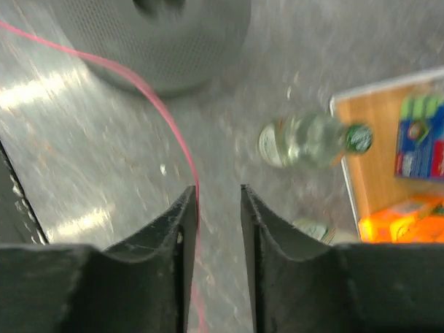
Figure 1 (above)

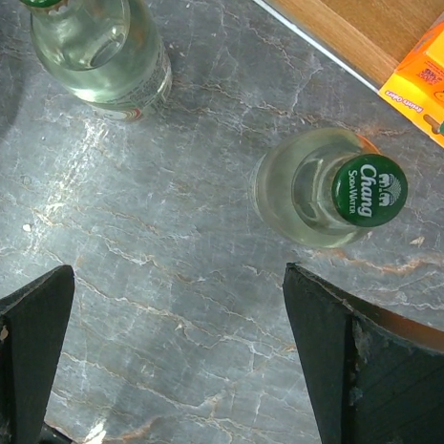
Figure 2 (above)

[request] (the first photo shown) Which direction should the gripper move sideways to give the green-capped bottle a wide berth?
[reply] Left
